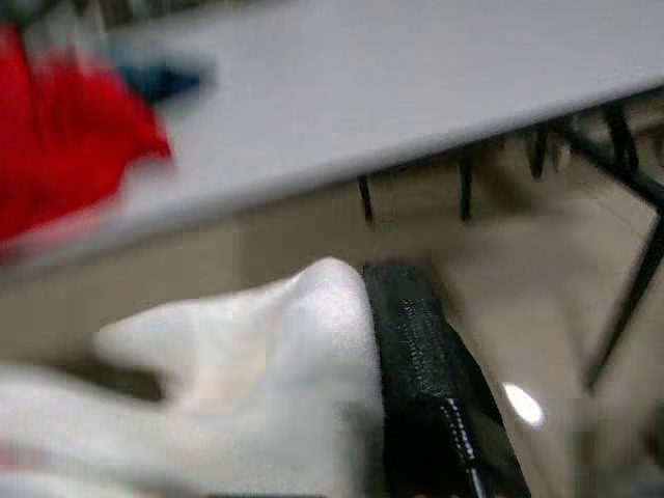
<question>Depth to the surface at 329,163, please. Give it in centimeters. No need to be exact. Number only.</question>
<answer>36</answer>
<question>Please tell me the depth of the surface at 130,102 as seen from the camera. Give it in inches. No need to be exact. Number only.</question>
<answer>17</answer>
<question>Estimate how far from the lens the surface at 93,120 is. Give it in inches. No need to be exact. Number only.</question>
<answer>16</answer>
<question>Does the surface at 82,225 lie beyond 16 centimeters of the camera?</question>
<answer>Yep</answer>
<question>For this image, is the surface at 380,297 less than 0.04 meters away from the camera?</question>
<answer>Nope</answer>
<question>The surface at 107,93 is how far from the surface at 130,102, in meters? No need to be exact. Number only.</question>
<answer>0.02</answer>
